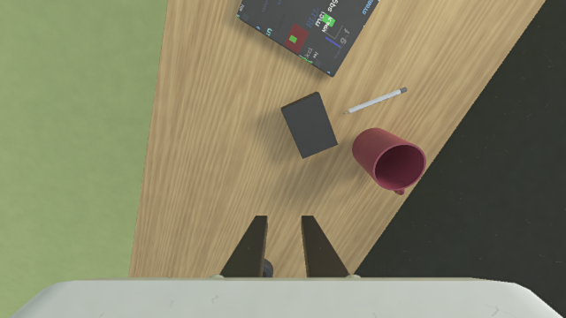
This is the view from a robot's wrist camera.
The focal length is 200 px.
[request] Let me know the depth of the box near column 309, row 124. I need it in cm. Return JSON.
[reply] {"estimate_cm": 36.3}
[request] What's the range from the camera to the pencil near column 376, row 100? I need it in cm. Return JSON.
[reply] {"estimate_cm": 37.5}
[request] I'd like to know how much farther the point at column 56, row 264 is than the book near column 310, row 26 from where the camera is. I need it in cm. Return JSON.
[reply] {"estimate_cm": 121.1}
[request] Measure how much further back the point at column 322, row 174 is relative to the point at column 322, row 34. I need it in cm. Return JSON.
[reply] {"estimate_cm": 10.9}
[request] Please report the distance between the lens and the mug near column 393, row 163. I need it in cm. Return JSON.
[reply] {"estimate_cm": 39.4}
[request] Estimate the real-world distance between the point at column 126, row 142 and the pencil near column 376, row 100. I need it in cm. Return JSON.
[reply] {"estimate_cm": 136.4}
